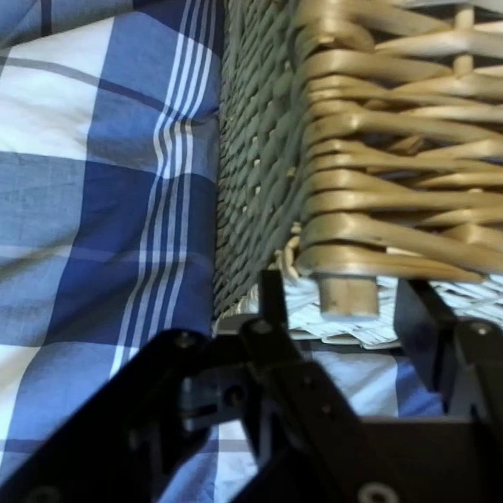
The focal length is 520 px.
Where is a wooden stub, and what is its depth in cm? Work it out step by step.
Location: (348, 296)
Endpoints: (319, 296), (378, 298)
Apparent span = √((378 - 319)² + (298 - 296)²) = 59 px
Physical span ≈ 1.8 cm
Distance from the camera = focal length × physical span / apparent span = 520 × 1.8 / 59 = 15.9 cm
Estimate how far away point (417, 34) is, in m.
0.173
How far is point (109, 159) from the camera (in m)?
0.424
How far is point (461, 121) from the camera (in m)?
0.168
